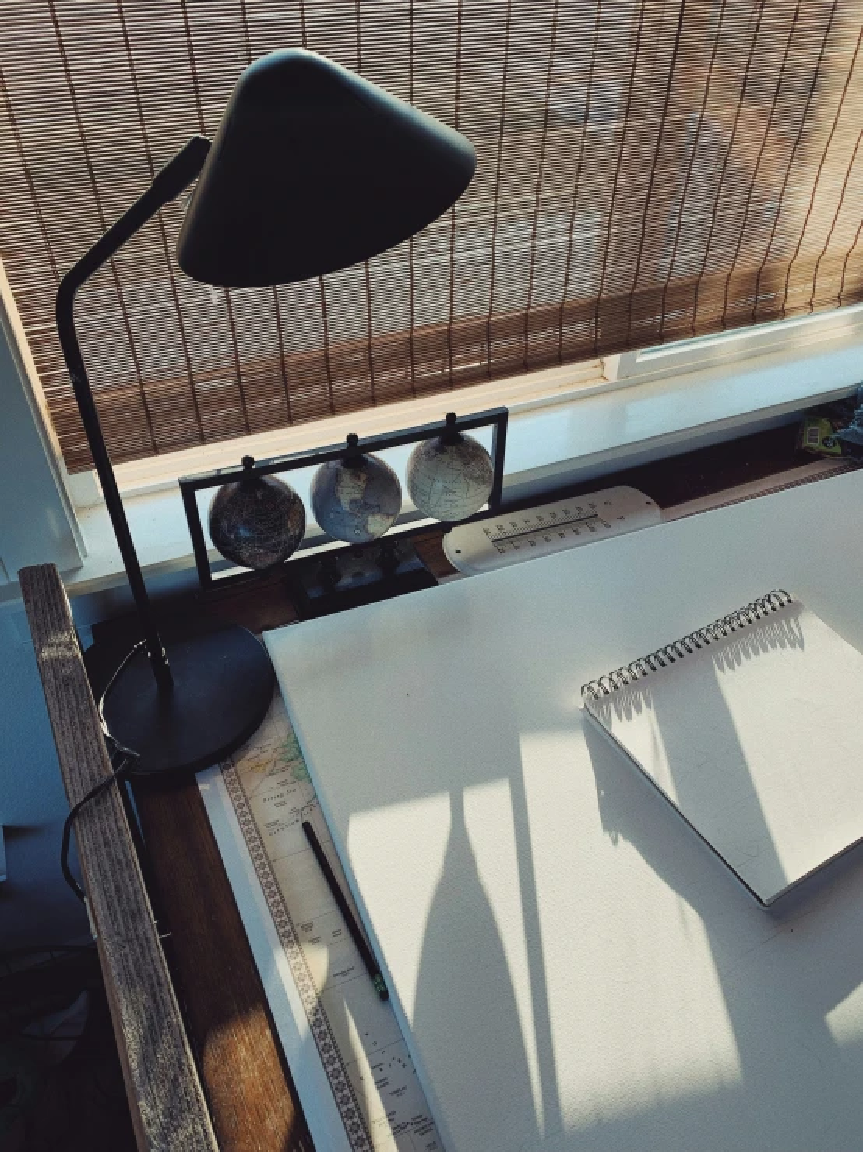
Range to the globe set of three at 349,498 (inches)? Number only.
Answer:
38.4
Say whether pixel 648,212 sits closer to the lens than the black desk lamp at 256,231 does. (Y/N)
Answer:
N
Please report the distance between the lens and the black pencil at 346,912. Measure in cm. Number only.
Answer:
88.0
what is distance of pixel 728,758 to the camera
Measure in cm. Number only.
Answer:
92.0
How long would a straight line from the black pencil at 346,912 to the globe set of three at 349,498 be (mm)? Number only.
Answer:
305
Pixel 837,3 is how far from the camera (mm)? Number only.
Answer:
1031
